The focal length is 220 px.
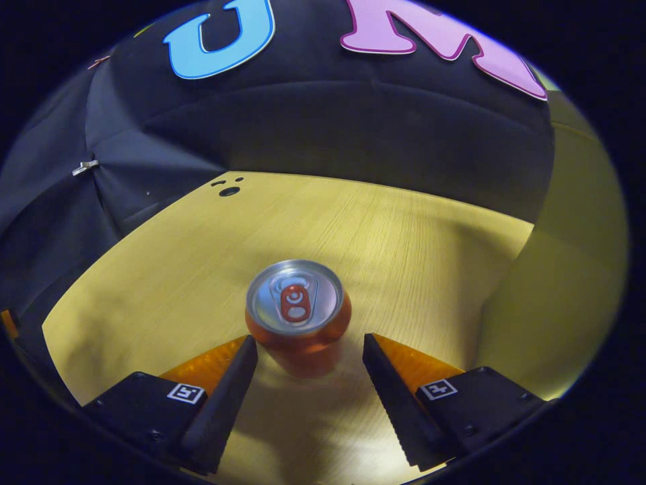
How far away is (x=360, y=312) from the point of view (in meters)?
0.21

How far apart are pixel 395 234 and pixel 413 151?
0.624ft

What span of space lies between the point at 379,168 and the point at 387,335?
0.36m

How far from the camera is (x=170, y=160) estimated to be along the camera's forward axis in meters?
0.52

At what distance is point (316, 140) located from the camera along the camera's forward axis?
0.40 m

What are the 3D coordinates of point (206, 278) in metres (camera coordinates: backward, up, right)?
(-0.256, -0.054, -0.155)

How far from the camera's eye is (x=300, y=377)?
0.500ft

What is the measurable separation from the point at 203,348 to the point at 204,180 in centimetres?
61.6

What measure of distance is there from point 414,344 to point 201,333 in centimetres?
22.2

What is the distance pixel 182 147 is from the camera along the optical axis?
50.5 cm

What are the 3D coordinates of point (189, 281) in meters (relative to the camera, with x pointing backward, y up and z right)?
(-0.252, -0.059, -0.181)

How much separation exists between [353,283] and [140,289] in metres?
0.31

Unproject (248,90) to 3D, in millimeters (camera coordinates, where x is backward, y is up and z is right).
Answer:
(-314, 350, -140)

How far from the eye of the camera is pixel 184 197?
491 mm

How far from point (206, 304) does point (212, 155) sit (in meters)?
0.52

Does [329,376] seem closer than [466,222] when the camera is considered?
Yes

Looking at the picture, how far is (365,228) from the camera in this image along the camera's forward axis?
13.02 inches

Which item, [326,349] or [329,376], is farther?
[329,376]

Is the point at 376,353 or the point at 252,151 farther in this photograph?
the point at 252,151

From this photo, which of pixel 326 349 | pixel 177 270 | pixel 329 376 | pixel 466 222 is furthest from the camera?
pixel 466 222

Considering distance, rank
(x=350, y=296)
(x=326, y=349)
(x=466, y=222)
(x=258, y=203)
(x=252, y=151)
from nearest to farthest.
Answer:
(x=326, y=349)
(x=350, y=296)
(x=466, y=222)
(x=258, y=203)
(x=252, y=151)

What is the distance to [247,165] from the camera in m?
0.54

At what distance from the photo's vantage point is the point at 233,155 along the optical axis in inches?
20.24
